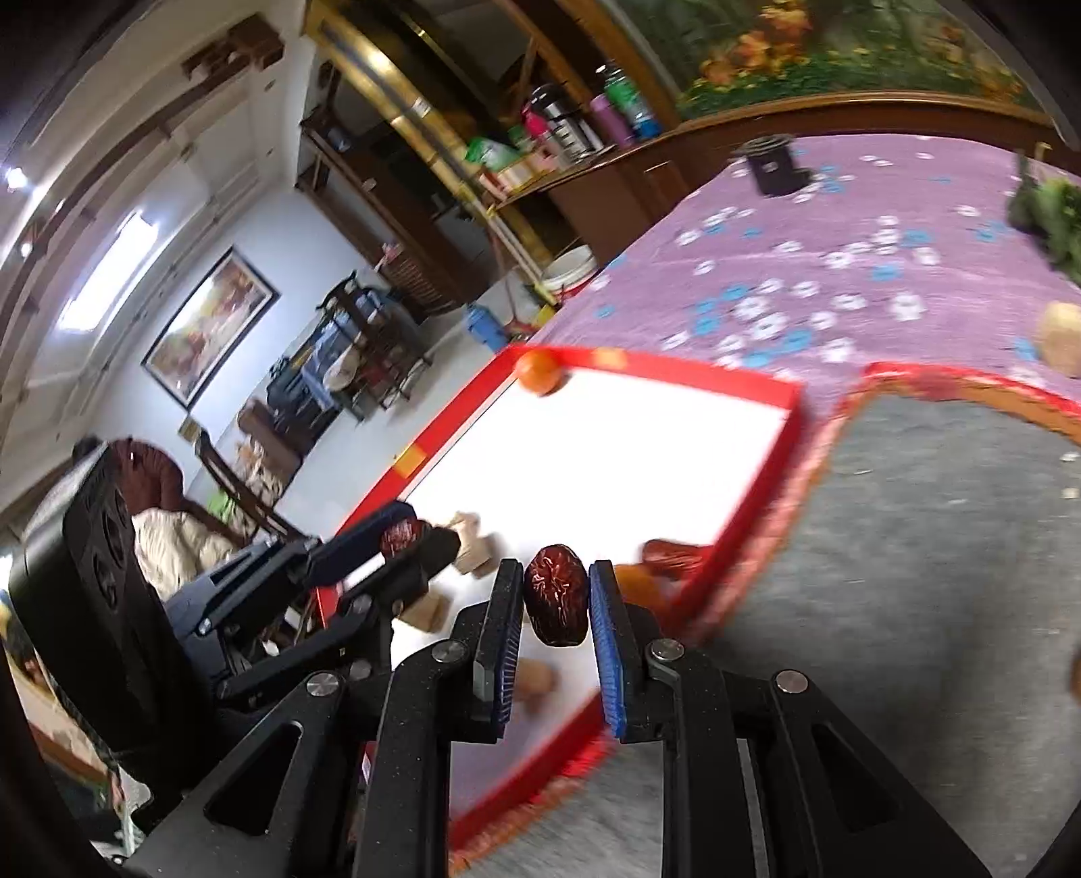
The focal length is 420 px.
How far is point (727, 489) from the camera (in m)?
0.178
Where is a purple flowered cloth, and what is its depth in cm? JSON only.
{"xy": [734, 275], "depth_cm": 28.3}
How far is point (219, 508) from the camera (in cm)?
341.6
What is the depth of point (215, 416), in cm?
360.7
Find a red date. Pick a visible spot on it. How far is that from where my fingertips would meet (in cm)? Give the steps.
Where the fingertips would meet: pixel (554, 579), depth ≈ 12.9 cm
Red date: pixel (557, 583), depth ≈ 11.3 cm
Forward = object depth - fingertip depth = 11.3 - 12.9 = -1.6 cm
Right of the fingertips ≈ 0.1 cm
Down from the fingertips ≈ -0.3 cm
Straight-line distance = sqrt(forward^2 + right^2 + down^2) = sqrt((-1.6)^2 + 0.1^2 + (-0.3)^2) = 1.6 cm
